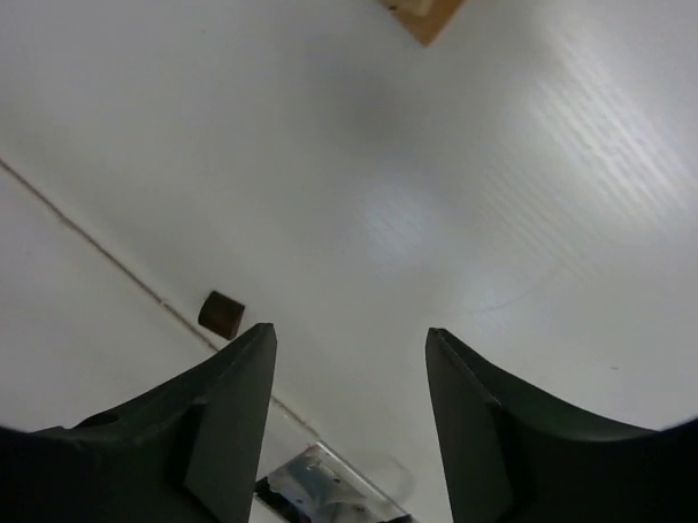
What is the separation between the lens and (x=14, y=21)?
0.304 meters

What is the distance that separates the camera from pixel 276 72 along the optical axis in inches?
10.63

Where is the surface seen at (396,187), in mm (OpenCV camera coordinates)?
(29, -45, 280)

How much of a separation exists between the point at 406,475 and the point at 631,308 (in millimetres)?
237

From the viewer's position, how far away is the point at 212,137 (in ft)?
0.987

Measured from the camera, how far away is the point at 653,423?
0.302 m

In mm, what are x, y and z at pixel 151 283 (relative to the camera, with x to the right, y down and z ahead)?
(-164, 18, 377)

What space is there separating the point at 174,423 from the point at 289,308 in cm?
27.9

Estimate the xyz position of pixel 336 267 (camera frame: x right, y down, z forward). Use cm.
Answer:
(-0.9, 0.4, 31.9)

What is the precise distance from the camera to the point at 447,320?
1.024 feet

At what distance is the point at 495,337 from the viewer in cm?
30.8

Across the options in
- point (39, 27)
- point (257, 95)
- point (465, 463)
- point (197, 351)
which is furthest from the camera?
point (197, 351)

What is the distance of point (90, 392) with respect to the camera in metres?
0.464

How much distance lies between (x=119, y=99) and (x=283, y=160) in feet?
0.403

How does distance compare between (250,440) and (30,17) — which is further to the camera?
(30,17)

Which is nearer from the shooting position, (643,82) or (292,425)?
(643,82)

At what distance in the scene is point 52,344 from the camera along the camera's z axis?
44.6 cm

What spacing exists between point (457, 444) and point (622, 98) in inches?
8.18

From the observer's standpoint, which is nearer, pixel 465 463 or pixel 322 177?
pixel 465 463

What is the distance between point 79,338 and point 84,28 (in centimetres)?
27.6

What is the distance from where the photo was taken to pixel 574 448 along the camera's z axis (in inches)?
1.84

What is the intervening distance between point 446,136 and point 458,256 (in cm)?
7.7

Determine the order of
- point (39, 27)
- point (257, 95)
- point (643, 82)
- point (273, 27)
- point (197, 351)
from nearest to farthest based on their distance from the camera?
point (643, 82)
point (273, 27)
point (257, 95)
point (39, 27)
point (197, 351)
